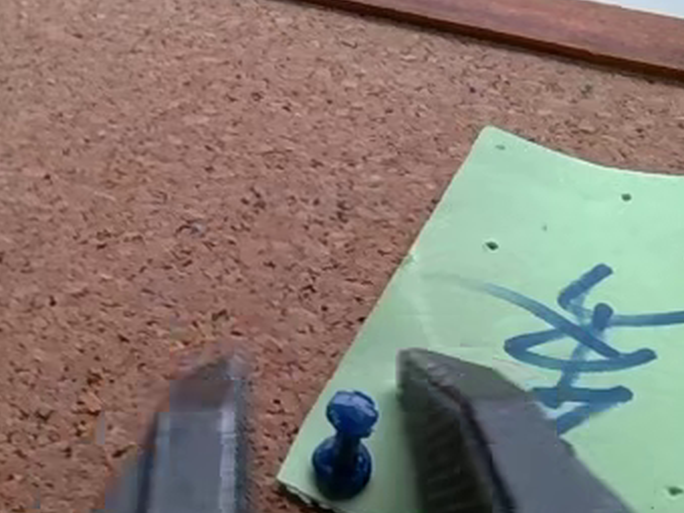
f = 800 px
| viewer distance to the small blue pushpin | 9.3 cm. |
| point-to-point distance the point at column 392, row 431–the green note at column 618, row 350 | 3.4 cm. |
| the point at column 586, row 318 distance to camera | 11.8 cm. |
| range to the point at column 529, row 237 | 13.0 cm. |
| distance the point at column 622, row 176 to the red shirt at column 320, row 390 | Not found. |
